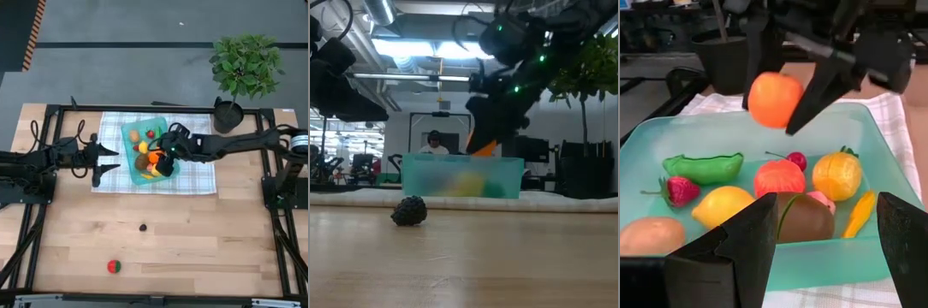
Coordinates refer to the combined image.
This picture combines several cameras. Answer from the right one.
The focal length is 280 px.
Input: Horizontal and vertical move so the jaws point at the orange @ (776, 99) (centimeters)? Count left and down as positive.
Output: [3.5, -2.0]
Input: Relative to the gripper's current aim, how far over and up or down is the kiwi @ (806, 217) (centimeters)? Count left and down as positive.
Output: [0.9, 6.4]
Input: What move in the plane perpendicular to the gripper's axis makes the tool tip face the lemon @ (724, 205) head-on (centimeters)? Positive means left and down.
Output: [7.9, 6.6]
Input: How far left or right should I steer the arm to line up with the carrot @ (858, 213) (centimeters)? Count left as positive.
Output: -4.0
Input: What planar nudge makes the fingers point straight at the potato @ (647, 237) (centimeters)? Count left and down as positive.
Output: [13.2, 7.7]
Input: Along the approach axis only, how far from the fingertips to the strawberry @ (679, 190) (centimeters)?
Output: 15.2
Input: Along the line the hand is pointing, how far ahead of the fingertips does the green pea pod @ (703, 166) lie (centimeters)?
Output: 18.1
